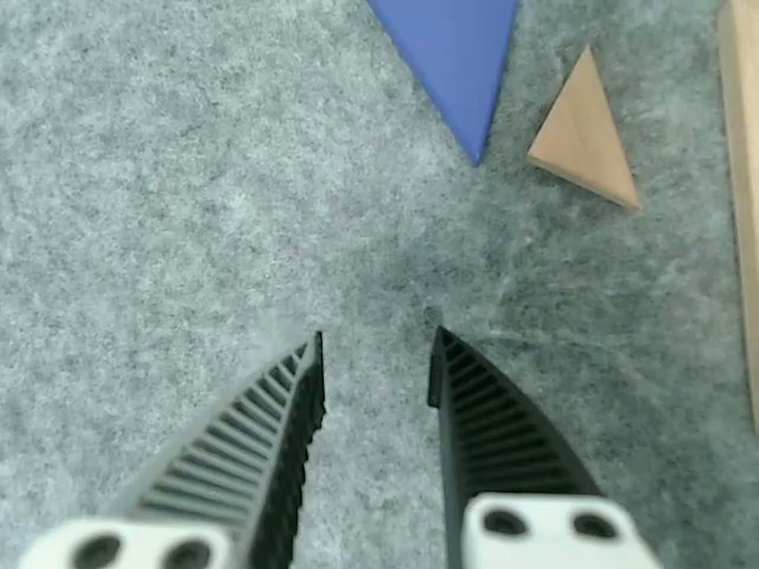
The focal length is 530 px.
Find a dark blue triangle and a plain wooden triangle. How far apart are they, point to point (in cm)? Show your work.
Dark blue triangle: at (457, 53), depth ≈ 14.7 cm
Plain wooden triangle: at (587, 135), depth ≈ 14.3 cm
Difference in the image plane ≈ 4.1 cm
Depth difference = 14.7 - 14.3 = 0.4 cm
Total distance = sqrt(difference in the image plane^2 + depth difference^2) = sqrt(4.1^2 + 0.4^2) = 4.1 cm
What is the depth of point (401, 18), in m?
0.150
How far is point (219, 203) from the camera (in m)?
0.161
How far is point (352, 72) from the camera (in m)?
0.158
